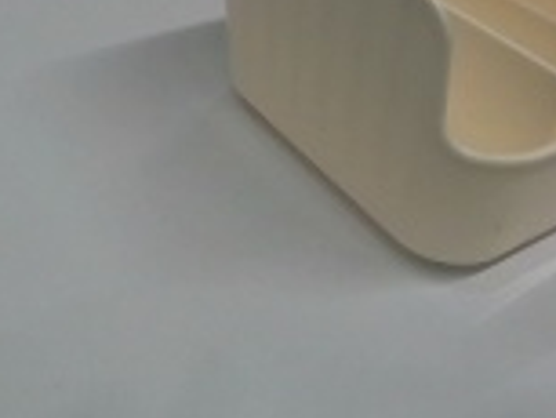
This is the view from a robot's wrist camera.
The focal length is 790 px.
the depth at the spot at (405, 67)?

20.7 cm.

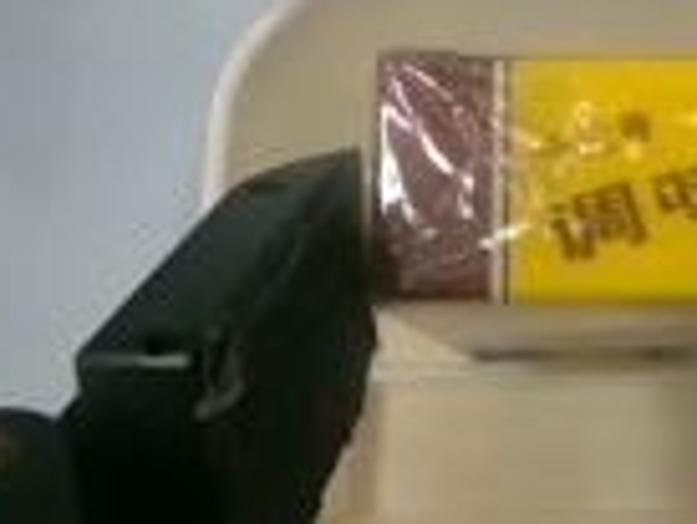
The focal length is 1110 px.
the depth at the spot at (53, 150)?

24.9 cm.

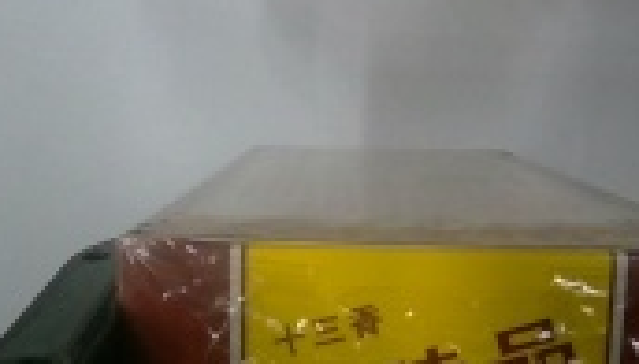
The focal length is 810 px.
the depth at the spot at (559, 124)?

29.1 cm.

